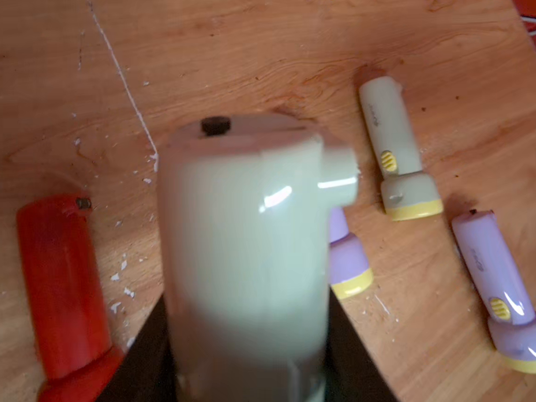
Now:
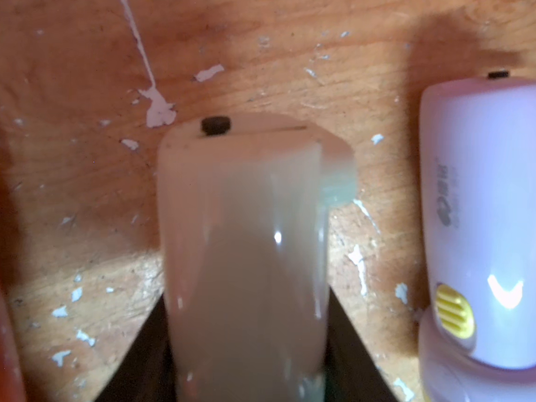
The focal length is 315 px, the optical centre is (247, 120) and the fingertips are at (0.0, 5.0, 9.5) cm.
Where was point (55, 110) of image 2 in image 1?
[113, 169]
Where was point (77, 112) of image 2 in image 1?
[123, 168]
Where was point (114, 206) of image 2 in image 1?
[141, 212]
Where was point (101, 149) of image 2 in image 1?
[134, 184]
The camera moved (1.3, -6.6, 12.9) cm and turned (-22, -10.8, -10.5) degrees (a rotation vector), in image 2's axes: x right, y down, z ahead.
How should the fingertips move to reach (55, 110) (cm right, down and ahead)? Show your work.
In image 1: (113, 169)
Lens distortion: small
Without the rotation = (113, 169) rotated by (22, 10.8, 10.5) degrees = (181, 28)
Disparity in x = 181 − 55 = 126 px
Pixels from centre = 181 − 247 = -66 px
Depth = (focal length × move right − pixels from centre × move ahead) / disparity = (315 × 1.3 − (-66) × 12.9) / 126 = (409.5 − (-851.4)) / 126 = 1260.9 / 126 = 10.0 cm
Right of the camera = (x − centre x) × depth / focal length = (55 − 247) × 10.0 / 315 = -6.1 cm
Down from the camera = (y − centre y) × depth / focal length = (110 − 120) × 10.0 / 315 = -0.3 cm
From the fingertips = (right, down, depth) − fingertips = (-6.1, -0.3, 10.0) − (0.0, 5.0, 9.5) = (-6.1, -5.3, 0.5) cm
Would the fingertips close on that exact spot? no
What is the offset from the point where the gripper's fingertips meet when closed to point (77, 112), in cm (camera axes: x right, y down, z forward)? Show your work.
In image 1: (123, 168)
Lens distortion: small
Without the rotation = (123, 168) rotated by (22, 10.8, 10.5) degrees = (190, 29)
Disparity in x = 190 − 77 = 113 px
Pixels from centre = 190 − 247 = -57 px
Depth = (focal length × move right − pixels from centre × move ahead) / disparity = (315 × 1.3 − (-57) × 12.9) / 113 = (409.5 − (-735.3)) / 113 = 1144.8 / 113 = 10.1 cm
Right of the camera = (x − centre x) × depth / focal length = (77 − 247) × 10.1 / 315 = -5.5 cm
Down from the camera = (y − centre y) × depth / focal length = (112 − 120) × 10.1 / 315 = -0.3 cm
From the fingertips = (right, down, depth) − fingertips = (-5.5, -0.3, 10.1) − (0.0, 5.0, 9.5) = (-5.5, -5.3, 0.6) cm
Would the fingertips close on that exact spot? no
